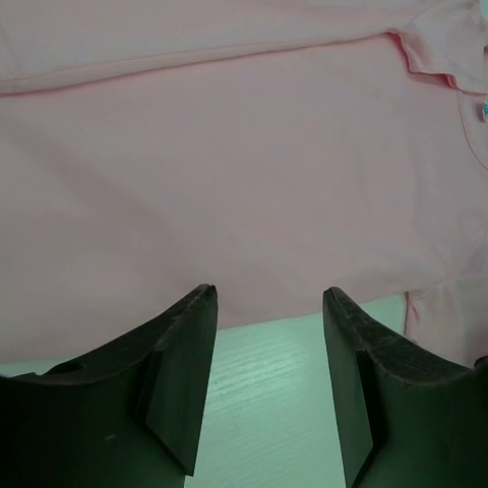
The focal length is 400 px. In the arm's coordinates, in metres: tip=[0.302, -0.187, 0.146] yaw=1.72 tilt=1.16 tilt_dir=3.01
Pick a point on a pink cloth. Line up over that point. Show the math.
Pink cloth: at (285, 175)
Spot straight below the gripper: (167, 308)
Gap right in the picture ≈ 0.088 m
Gap up in the picture ≈ 0.109 m
Picture right, in the arm's axes = (cos(yaw), sin(yaw)) = (cos(1.72), sin(1.72)) = (-0.149, 0.989)
Picture up, in the arm's axes = (-sin(yaw), cos(yaw)) = (-0.989, -0.149)
Move = gap right * picture right + gap up * picture up = 0.088 * (-0.149, 0.989) + 0.109 * (-0.989, -0.149) = (-0.121, 0.071) m
Goal = tip + move = (0.302, -0.187) + (-0.121, 0.071) = (0.181, -0.116) m
Distance to move = sqrt((-0.121)^2 + 0.071^2) = 0.140 m
Already lined up (within 0.02 m)? 0.140 >= 0.02, so no
